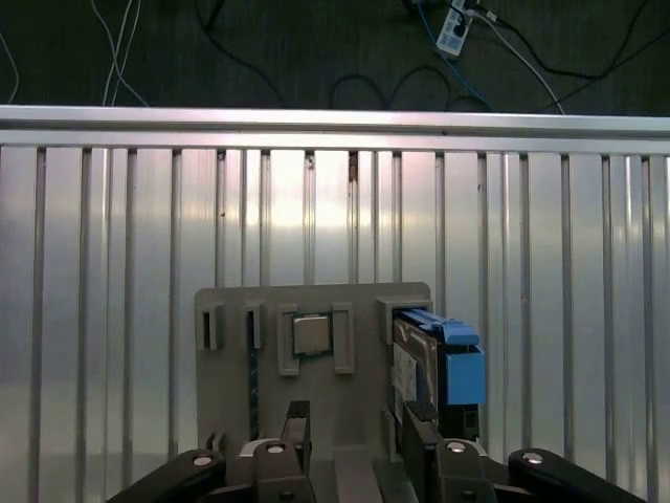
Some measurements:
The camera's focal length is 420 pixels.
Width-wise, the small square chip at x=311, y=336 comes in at 3.1 centimeters.
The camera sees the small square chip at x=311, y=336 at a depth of 35.5 centimeters.
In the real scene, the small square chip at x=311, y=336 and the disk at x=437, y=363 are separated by 15.4 centimeters, point to point.
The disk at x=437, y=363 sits 21.9 centimeters from the camera.
